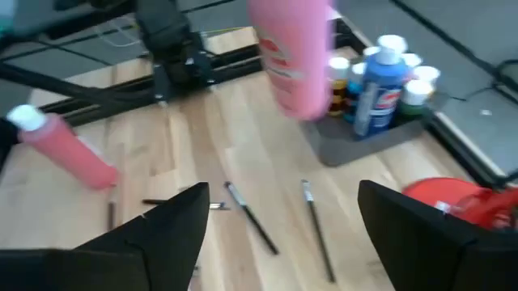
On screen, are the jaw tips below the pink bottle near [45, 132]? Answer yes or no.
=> Yes.
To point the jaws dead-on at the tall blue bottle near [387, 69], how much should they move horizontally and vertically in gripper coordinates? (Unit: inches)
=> Go 5.4in to the right and 1.2in up.
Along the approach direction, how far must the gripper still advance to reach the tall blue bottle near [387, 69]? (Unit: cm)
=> It's 23.0cm.
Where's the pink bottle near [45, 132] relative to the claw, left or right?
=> That's left.
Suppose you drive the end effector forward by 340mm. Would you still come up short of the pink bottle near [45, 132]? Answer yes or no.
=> no
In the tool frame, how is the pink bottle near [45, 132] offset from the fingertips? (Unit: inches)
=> It's 11.2in to the left, 1.7in down and 8.5in forward in the gripper's frame.
